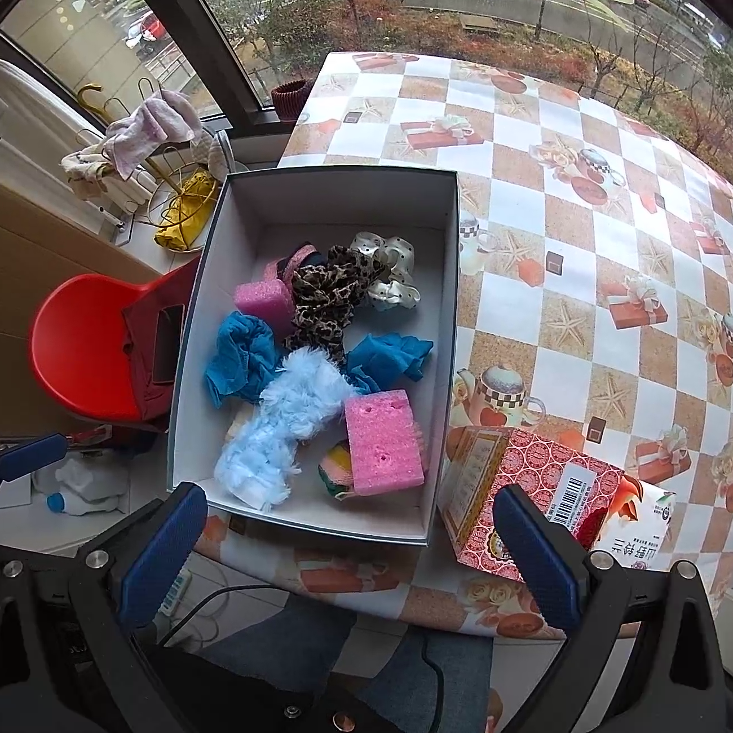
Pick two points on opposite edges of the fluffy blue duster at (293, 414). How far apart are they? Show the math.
Actual size ~ 12.6 cm
Edge pixels: (238, 497), (330, 361)
Size in the image = sqrt((330 - 238)**2 + (497 - 361)**2) = 164 px
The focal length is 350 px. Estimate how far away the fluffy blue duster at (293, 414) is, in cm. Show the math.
Distance = focal length * actual size / size in the image = 350 * 12.6 / 164 = 26.9 cm
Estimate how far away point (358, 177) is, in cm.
25.6
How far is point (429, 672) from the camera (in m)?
0.275
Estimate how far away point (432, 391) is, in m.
0.313
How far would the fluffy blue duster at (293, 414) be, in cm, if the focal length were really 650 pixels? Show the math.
Distance = focal length * actual size / size in the image = 650 * 12.6 / 164 = 49.9 cm
